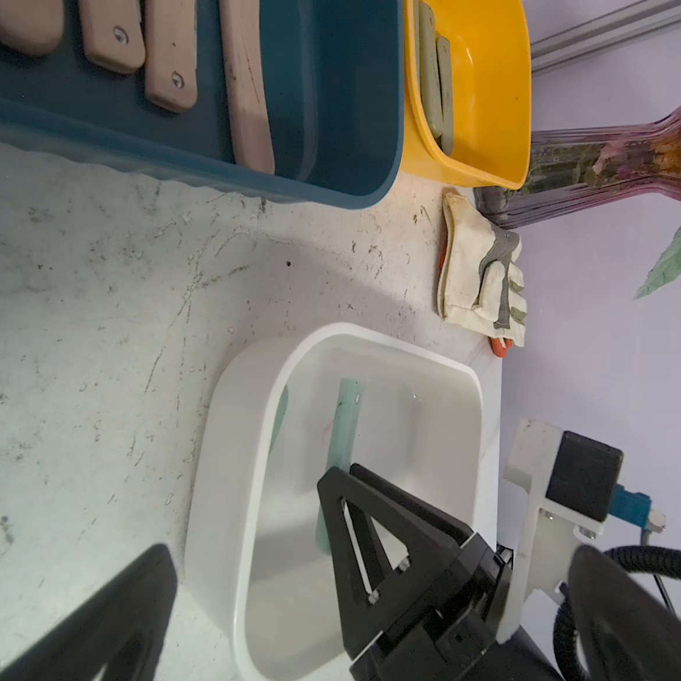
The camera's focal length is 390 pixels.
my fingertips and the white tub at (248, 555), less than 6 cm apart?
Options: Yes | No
No
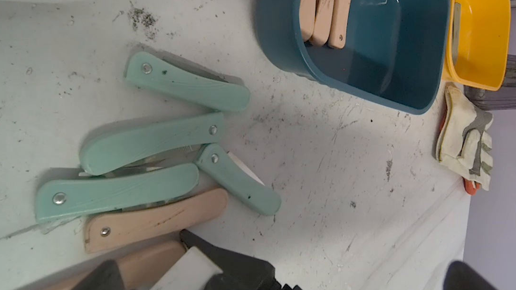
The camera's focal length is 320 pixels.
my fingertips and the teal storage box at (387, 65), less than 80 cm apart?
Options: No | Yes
Yes
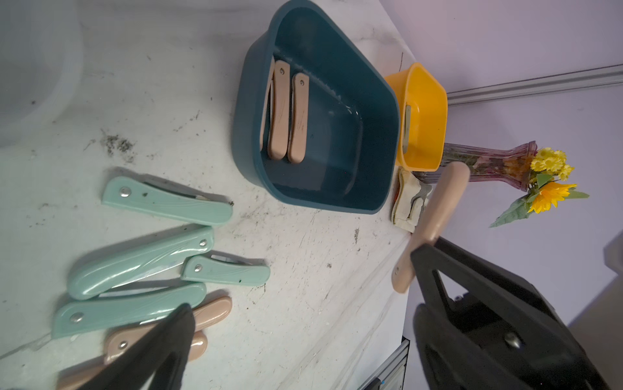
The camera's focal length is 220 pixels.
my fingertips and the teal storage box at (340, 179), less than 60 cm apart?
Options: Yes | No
Yes
